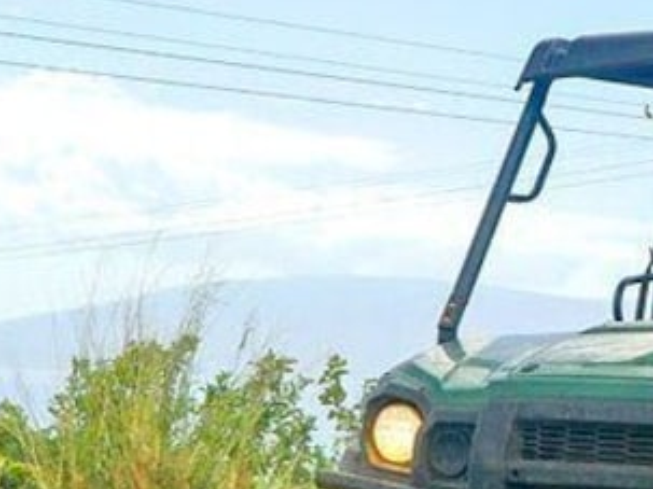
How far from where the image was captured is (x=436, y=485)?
6.87 m

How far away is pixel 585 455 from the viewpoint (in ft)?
21.6

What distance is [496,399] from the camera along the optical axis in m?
6.77

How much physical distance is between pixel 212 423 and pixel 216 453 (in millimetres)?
249

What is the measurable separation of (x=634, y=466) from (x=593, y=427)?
17 centimetres

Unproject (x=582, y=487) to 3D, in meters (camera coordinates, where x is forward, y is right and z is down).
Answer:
(6.55, 0.69, 0.66)

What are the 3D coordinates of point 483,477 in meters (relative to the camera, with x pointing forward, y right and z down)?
(6.69, 0.43, 0.64)

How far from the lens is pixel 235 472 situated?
11.0 metres

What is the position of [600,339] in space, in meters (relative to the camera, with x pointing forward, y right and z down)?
(7.31, 0.82, 0.28)

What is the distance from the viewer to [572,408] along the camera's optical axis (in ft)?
21.7

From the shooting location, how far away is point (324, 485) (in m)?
7.18

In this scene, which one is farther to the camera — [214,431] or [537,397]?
[214,431]

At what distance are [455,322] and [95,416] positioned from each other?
11.8 feet

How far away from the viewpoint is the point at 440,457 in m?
6.89

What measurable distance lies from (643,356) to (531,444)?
485mm

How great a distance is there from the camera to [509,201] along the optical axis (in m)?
7.79

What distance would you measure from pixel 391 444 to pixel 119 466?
3.72 m

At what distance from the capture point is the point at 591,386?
21.9 feet

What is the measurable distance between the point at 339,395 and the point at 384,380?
6046mm
